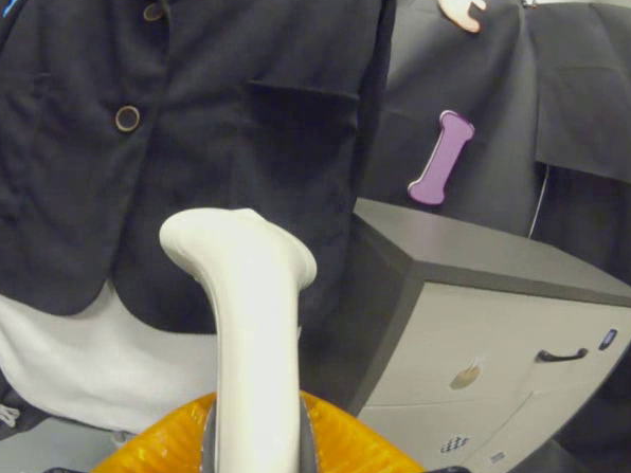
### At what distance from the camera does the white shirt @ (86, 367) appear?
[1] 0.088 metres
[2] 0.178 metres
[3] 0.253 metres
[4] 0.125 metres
[3] 0.253 metres

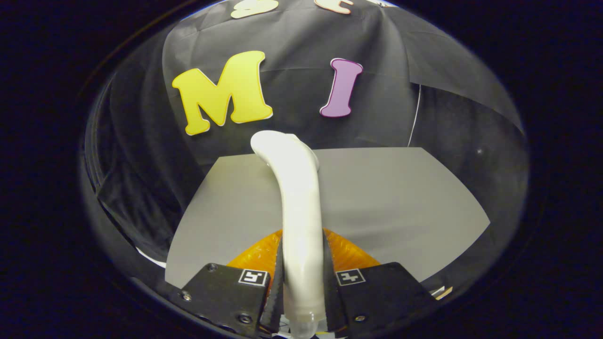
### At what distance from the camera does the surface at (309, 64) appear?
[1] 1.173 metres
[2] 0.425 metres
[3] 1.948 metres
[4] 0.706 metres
[2] 0.425 metres

